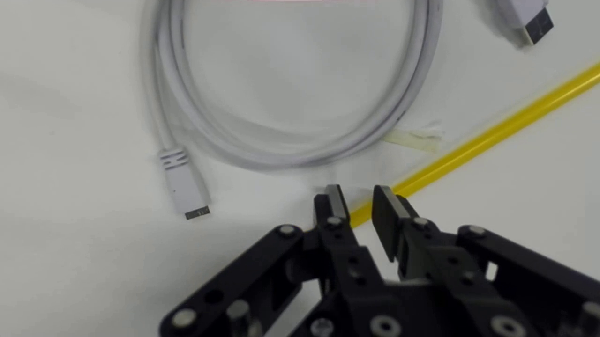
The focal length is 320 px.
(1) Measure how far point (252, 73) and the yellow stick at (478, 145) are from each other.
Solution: 4.8 inches
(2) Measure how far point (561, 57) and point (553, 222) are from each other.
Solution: 3.9 inches
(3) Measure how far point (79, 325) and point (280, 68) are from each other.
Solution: 7.3 inches
